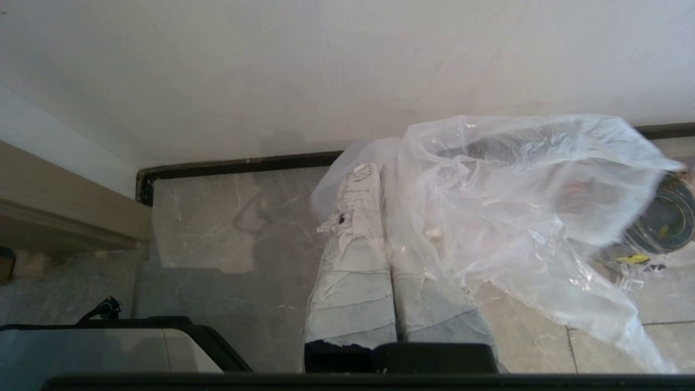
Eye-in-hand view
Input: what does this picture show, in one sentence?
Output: a gripper with wrapped, whitish fingers is at a sheet of clear plastic on a tiled floor beside a wall.
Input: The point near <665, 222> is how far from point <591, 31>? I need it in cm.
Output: Around 43.7 cm, point to point.
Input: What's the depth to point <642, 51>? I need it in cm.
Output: 47.5 cm from the camera.
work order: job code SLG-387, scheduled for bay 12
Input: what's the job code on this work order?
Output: SLG-387
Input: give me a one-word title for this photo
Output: plastic
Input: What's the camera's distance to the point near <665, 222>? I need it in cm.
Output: The point near <665, 222> sits about 64.1 cm away.
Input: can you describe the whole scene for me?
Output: a crumpled clear plastic bag lies on a grey tiled floor next to a pale wall with a dark strip along its base. two gripper fingers wrapped in worn, whitish material reach in from the bottom of the view. there's a coil of something like cable or wire on the right, and a light wooden surface on the left.
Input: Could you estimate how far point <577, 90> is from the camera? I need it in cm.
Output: About 55.8 cm from the camera.
